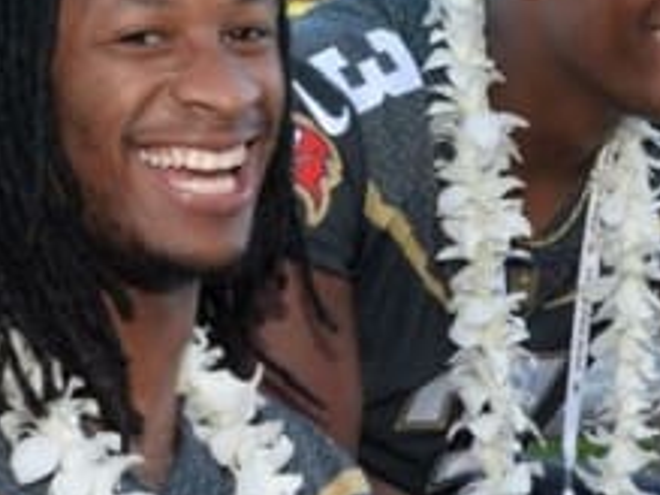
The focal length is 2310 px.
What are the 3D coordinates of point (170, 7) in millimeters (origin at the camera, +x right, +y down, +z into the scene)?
(-131, -196, 1888)

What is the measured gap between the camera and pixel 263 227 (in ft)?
7.36

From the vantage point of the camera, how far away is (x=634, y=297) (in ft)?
9.64

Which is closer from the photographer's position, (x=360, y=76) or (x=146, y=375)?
(x=146, y=375)

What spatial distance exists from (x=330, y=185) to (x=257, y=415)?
59cm

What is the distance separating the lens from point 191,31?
190cm

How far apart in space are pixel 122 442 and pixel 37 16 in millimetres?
357

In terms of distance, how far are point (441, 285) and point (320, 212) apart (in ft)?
0.83

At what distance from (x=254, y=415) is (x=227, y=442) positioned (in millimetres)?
74

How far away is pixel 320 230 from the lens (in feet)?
8.61

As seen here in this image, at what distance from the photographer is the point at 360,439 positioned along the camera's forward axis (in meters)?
2.84

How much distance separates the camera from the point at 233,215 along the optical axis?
6.33ft

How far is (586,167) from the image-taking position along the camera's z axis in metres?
2.97

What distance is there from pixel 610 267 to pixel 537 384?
0.18 m

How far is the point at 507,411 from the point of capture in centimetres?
281

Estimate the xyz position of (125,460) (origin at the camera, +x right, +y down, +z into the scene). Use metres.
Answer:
(-0.17, 0.17, 1.88)

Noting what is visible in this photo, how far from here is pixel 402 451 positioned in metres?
2.88

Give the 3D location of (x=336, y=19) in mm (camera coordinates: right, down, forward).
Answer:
(8, -288, 2927)

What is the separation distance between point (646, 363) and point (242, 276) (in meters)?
0.99

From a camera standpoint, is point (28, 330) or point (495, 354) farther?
point (495, 354)
